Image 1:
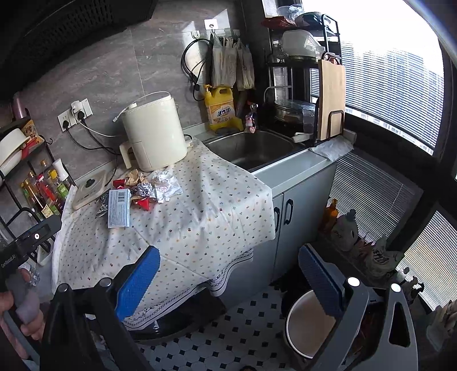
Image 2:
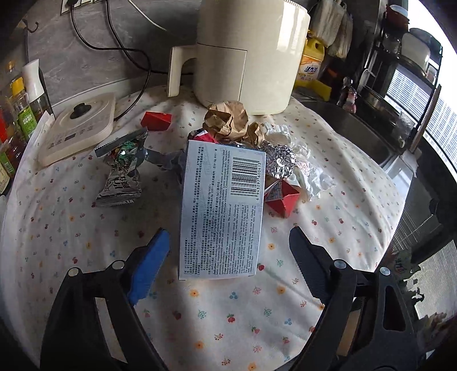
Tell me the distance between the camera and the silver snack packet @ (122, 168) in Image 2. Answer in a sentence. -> The camera is 16.7 cm from the silver snack packet @ (122, 168) in Image 2.
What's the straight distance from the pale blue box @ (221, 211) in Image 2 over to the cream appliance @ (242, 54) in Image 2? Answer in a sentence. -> I'd say 24.8 cm.
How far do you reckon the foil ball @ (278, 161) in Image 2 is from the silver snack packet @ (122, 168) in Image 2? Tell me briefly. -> Somewhere around 16.9 cm.
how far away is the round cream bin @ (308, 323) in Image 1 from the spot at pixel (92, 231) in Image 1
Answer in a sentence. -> It's about 82.4 cm.
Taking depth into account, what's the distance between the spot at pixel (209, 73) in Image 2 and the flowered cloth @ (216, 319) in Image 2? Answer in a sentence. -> It comes to 34.5 cm.
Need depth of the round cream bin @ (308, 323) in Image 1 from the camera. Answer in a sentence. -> That's 48.9 cm.
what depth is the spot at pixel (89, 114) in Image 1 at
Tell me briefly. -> About 53.2 cm from the camera.
